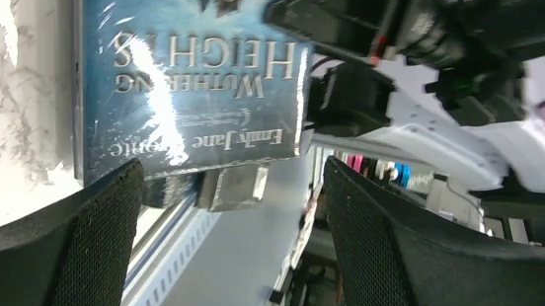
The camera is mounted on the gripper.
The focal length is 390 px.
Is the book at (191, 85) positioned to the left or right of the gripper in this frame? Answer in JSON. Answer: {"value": "left"}
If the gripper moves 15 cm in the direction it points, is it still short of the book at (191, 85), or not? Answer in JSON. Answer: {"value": false}
